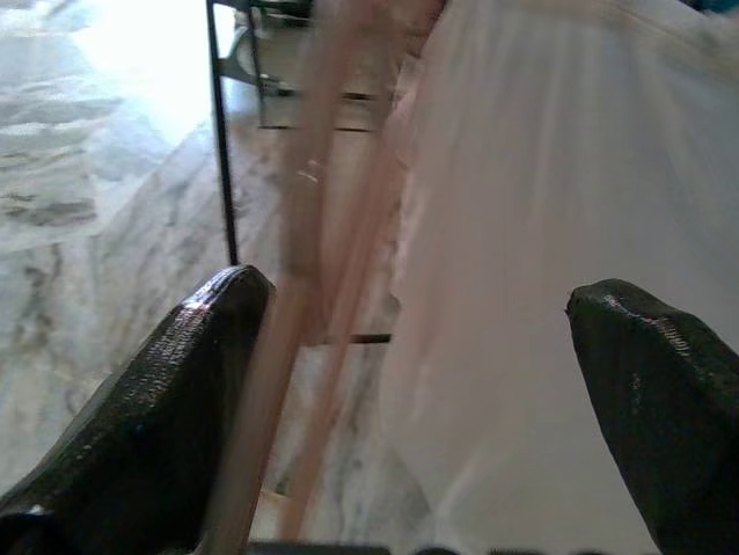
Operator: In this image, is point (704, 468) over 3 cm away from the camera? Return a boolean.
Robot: true
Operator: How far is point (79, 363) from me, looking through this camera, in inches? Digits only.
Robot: 32
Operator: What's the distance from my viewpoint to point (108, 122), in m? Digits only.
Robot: 1.18
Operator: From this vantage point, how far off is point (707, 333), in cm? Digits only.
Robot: 7
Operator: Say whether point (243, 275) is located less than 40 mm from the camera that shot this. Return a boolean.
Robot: false
